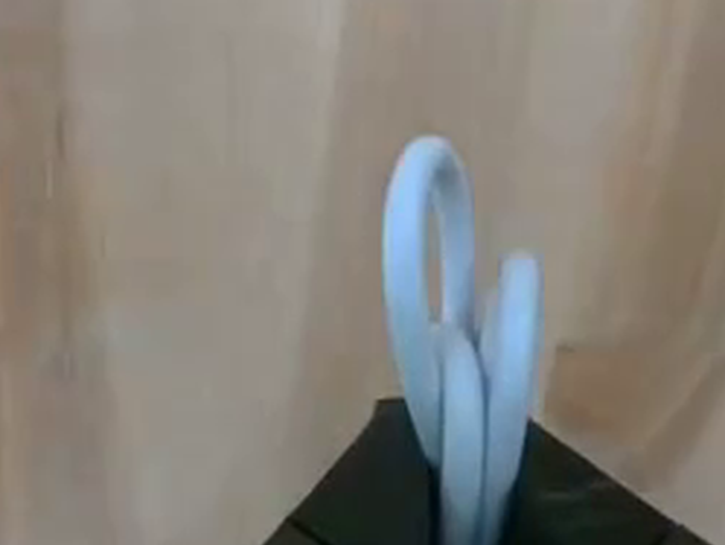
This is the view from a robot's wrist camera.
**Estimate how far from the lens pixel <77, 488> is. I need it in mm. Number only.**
136

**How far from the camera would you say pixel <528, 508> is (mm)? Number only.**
78

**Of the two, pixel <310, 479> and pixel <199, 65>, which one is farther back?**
pixel <310, 479>

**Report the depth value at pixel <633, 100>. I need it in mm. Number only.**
147

